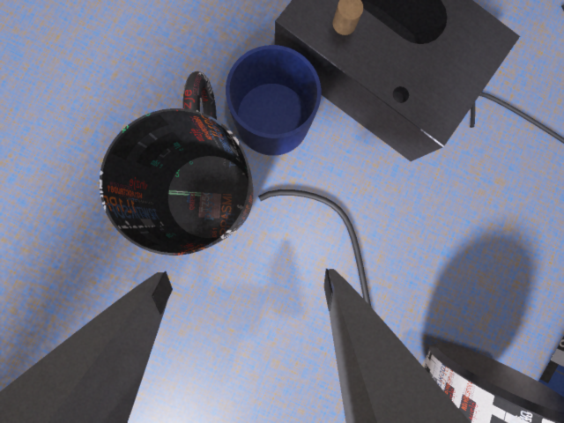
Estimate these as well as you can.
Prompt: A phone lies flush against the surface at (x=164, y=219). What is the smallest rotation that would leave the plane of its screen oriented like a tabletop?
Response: 86°

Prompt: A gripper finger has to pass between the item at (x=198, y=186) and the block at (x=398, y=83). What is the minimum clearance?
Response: 0.068 m

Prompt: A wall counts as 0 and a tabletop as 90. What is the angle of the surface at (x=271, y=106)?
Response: 90°

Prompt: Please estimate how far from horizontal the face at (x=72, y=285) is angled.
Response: 0°

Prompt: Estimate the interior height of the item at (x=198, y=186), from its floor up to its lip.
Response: 0.078 m

